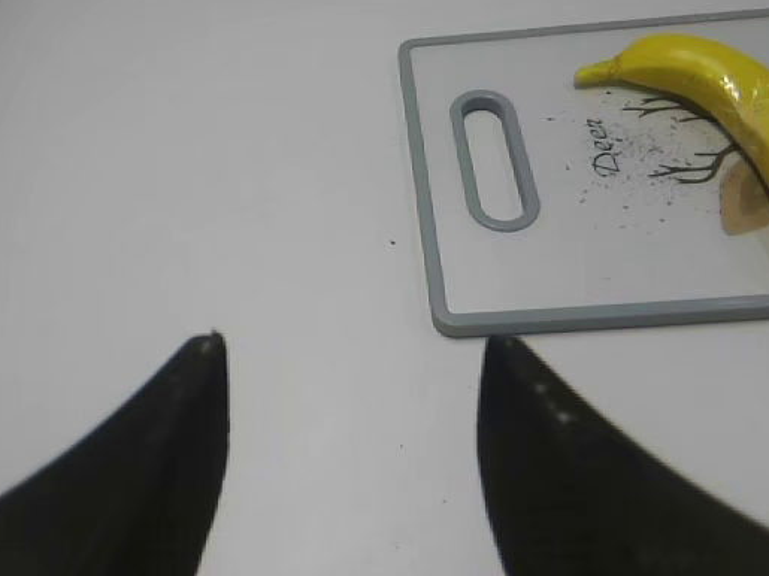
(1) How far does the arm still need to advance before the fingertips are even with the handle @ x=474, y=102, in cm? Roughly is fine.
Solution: Estimated 36cm.
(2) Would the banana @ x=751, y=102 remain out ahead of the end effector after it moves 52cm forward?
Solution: No.
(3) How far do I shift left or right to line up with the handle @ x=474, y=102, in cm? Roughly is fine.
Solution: Probably 8cm to the right.
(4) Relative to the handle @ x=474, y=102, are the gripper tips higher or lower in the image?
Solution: The gripper tips are lower in the image.
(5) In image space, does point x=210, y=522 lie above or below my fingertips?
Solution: Point x=210, y=522 appears below the fingertips in the photo.
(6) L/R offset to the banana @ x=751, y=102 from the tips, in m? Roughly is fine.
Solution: Estimate: 0.23m to the right.
